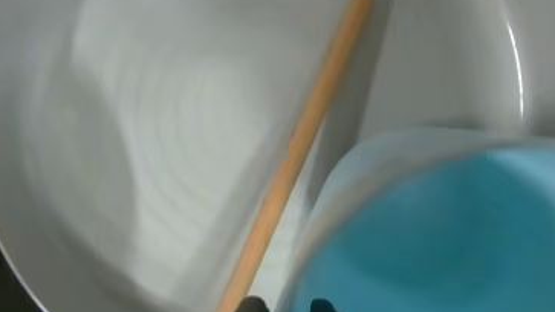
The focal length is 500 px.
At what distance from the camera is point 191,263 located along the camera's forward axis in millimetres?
174

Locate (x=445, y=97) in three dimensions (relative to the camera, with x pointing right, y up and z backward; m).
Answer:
(0.056, 0.020, -0.164)

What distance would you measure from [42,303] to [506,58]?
169mm

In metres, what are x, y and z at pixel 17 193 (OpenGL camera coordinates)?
(-0.087, -0.012, -0.167)

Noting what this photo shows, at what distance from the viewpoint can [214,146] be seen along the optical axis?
0.172 meters

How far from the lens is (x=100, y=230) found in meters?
0.174

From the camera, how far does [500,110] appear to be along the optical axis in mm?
161

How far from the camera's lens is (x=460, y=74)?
16.2 cm

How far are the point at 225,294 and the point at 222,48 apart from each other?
0.084 metres

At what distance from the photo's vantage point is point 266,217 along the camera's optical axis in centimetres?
16.7

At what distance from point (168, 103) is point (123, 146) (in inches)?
0.86

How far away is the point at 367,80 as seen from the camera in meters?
0.167

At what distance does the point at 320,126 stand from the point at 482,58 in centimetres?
5.7

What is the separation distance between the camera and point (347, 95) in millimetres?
168

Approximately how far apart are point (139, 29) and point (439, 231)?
11.9cm

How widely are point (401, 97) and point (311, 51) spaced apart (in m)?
0.034

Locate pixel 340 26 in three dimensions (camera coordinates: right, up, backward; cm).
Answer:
(2.1, 4.3, -16.5)

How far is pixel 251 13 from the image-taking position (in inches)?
6.59
